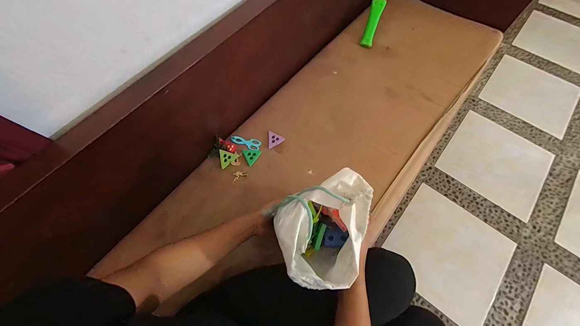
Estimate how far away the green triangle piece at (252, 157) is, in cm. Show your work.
Edges: (241, 152), (261, 152)
Physical size across the view ≈ 5.8 cm
Size in the image = 261 − 241 = 20 px
Focal length ≈ 250 px
Distance = focal length × physical size / size in the image = 250 × 5.8 / 20 = 72.5 cm
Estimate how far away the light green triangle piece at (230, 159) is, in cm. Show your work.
Edges: (219, 156), (238, 156)
Physical size across the view ≈ 5.6 cm
Size in the image = 238 − 219 = 19 px
Distance = focal length × physical size / size in the image = 250 × 5.6 / 19 = 73.7 cm
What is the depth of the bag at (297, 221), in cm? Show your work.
Edges: (343, 168), (343, 289)
Physical size across the view ≈ 21.0 cm
Size in the image = 289 − 168 = 121 px
Distance = focal length × physical size / size in the image = 250 × 21.0 / 121 = 43.4 cm
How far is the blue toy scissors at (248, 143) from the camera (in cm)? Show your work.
Edges: (230, 139), (261, 144)
Physical size across the view ≈ 9.3 cm
Size in the image = √((261 − 230)² + (144 − 139)²) = 31 px
Distance = focal length × physical size / size in the image = 250 × 9.3 / 31 = 75.0 cm
